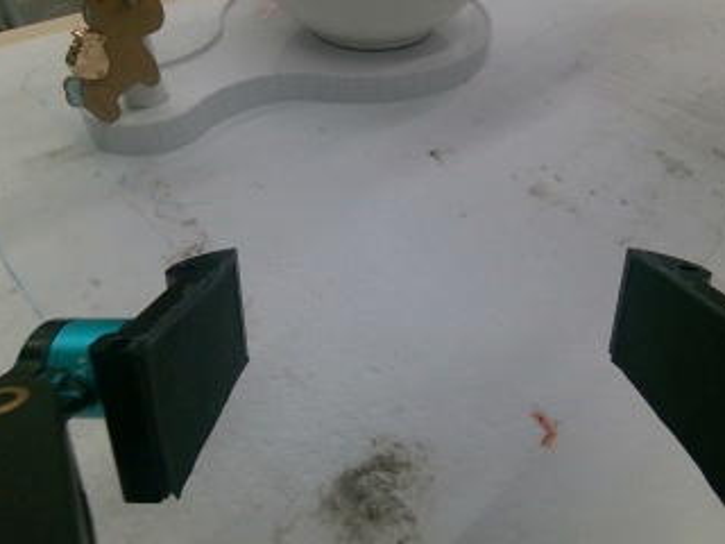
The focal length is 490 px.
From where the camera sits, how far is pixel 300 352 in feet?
0.536

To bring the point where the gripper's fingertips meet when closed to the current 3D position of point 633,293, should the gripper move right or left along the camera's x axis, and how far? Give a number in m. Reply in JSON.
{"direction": "right", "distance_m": 0.039}

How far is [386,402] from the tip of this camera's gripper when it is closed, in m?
0.051

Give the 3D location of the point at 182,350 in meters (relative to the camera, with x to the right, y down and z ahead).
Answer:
(-0.028, 0.012, 0.078)

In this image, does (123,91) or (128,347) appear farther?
(123,91)

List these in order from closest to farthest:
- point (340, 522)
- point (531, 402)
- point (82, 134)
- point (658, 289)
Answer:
point (658, 289) < point (340, 522) < point (531, 402) < point (82, 134)

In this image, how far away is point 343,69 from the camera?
0.869 feet

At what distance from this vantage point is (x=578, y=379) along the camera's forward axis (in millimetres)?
156

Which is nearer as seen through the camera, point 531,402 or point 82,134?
point 531,402

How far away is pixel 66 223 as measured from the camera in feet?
0.670

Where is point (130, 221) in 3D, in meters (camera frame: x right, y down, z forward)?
(-0.095, -0.021, 0.205)

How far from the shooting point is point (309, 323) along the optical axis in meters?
0.171

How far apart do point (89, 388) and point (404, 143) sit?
196 mm

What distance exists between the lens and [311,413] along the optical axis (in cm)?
14.9

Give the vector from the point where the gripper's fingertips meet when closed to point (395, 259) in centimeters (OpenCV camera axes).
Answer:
(-0.2, -1.2, 7.9)

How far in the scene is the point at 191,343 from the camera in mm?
82

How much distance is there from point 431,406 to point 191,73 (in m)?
0.212

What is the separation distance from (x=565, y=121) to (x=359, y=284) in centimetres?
15.9

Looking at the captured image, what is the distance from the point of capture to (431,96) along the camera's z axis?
0.274m

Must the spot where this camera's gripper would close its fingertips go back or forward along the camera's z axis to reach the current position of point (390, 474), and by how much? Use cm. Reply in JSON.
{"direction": "forward", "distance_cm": 2.4}

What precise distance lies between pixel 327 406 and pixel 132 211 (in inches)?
4.83

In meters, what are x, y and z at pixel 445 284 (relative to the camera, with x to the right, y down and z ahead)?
(0.031, 0.005, 0.183)

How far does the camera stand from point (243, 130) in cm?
24.9

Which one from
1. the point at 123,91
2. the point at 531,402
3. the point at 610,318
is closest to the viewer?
the point at 531,402

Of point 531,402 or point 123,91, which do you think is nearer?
point 531,402

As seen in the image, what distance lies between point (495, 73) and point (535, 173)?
9.9 cm

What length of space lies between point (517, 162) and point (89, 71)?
0.621 ft
